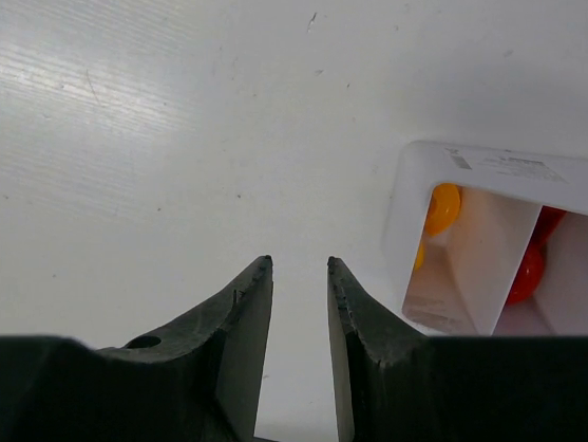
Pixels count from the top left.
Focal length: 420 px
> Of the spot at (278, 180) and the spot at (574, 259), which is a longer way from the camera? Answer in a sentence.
Of the spot at (278, 180) and the spot at (574, 259), the camera is farther from the spot at (278, 180).
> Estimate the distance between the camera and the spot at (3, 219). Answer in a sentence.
Seen from the camera, the spot at (3, 219) lies at a depth of 0.304 metres.
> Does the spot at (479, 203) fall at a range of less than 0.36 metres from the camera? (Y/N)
Y
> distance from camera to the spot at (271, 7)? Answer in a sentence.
The spot at (271, 7) appears at a camera distance of 0.236 metres.
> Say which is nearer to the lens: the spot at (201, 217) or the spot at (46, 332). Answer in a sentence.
Of the spot at (201, 217) and the spot at (46, 332), the lower depth value goes to the spot at (201, 217).
